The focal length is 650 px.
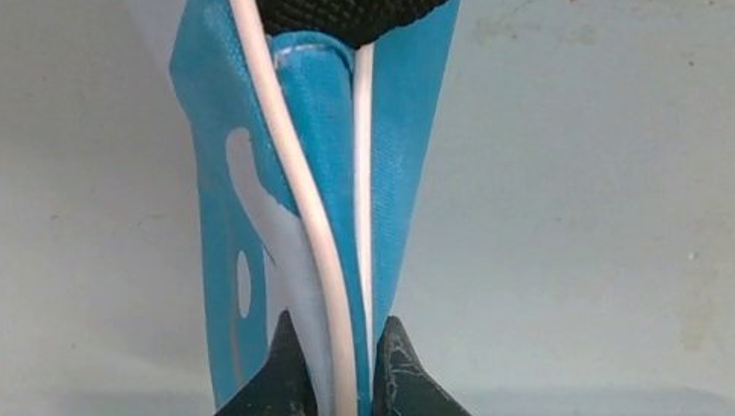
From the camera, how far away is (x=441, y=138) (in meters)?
0.284

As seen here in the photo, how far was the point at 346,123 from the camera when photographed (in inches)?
3.37

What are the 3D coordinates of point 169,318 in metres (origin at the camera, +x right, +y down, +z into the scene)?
(-0.107, 0.059, 0.347)

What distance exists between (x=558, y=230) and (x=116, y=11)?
0.240m

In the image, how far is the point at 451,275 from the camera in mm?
290

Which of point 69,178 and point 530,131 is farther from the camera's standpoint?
point 69,178

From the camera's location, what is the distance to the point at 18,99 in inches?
14.25

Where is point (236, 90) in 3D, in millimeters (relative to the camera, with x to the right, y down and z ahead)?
(-16, -14, 82)

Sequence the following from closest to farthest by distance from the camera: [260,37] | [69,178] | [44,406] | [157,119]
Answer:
[260,37]
[157,119]
[69,178]
[44,406]

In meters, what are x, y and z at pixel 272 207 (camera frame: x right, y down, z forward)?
(-0.012, 0.000, 0.083)

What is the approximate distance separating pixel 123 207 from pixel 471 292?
0.189 meters

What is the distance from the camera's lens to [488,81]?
0.902ft

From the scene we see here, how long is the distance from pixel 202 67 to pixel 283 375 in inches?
1.89

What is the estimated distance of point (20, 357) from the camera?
1.275 ft

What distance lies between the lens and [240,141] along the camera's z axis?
0.084m

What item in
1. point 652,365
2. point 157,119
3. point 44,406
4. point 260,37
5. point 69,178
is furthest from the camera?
point 44,406

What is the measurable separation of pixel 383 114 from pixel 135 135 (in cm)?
27.6

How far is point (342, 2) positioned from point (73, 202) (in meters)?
0.320

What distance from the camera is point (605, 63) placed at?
25.9cm

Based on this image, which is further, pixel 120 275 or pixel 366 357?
pixel 120 275

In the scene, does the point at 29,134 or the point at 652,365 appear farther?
the point at 29,134

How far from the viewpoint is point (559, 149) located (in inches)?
10.57

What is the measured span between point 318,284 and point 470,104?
20.7 cm
